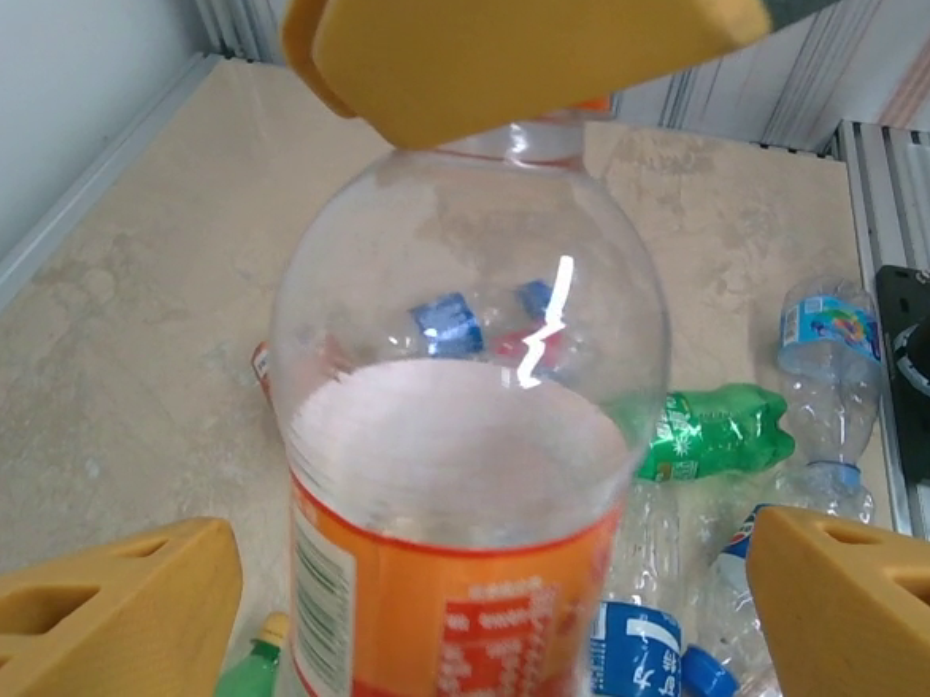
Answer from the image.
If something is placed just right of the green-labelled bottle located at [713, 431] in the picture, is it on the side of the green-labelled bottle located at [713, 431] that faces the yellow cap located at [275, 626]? no
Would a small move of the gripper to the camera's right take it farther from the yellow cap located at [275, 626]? yes
